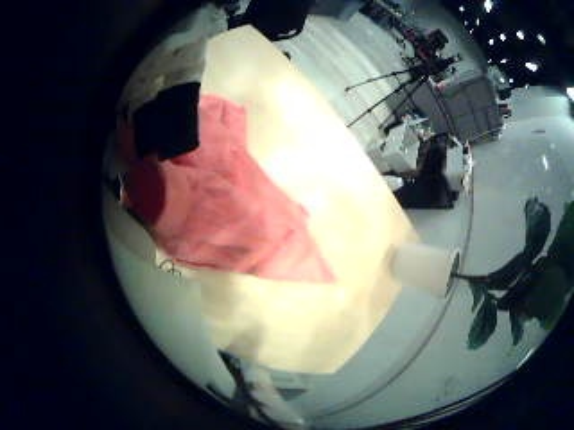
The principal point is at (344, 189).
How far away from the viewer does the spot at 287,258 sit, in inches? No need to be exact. 9 inches
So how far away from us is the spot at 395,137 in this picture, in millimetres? 1213 millimetres
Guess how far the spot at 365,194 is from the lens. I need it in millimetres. 394 millimetres
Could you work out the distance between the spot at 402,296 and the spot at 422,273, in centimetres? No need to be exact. 70 centimetres
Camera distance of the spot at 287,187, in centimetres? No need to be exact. 28 centimetres
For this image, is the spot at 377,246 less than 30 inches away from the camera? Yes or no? yes
